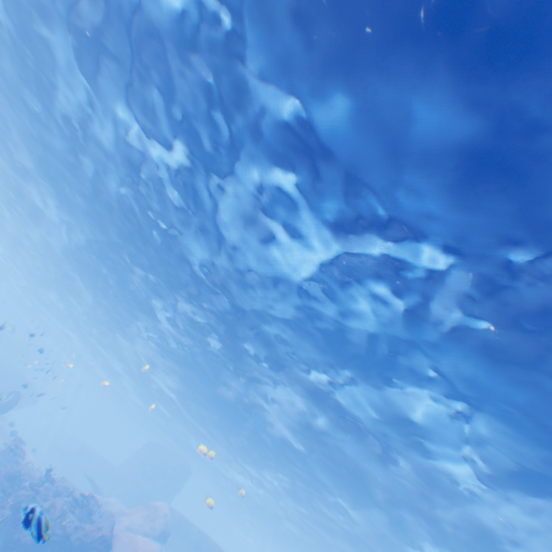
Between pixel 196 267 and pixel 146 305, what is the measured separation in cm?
871

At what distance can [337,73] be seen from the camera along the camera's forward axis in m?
7.88

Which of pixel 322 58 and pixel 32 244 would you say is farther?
pixel 32 244

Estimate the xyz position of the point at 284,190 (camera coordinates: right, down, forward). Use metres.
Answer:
(0.26, -2.85, 10.74)

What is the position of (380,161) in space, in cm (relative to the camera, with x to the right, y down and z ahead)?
(270, -302, 859)

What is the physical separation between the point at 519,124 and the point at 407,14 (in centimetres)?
317

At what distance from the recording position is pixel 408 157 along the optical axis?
8.18m

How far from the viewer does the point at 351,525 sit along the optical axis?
24.9 m

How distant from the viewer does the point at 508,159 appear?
7.19 meters

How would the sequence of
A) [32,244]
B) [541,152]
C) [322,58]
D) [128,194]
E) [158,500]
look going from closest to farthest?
[541,152], [322,58], [128,194], [158,500], [32,244]

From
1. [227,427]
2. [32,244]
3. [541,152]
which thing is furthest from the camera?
[32,244]

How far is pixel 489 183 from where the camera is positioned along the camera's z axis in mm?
7643

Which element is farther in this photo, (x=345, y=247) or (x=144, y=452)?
(x=144, y=452)

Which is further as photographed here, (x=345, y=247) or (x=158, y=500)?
(x=158, y=500)

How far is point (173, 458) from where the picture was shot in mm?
38043

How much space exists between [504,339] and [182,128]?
1233cm

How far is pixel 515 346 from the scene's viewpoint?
9687 millimetres

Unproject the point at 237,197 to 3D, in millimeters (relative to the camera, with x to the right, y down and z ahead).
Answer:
(-1463, -2984, 12034)

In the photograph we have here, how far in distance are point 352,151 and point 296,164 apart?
1.83 m

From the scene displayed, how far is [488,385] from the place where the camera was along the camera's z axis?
433 inches

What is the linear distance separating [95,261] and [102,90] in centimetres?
1430

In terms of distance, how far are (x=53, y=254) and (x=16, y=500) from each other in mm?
20366

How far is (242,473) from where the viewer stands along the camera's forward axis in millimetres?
33924
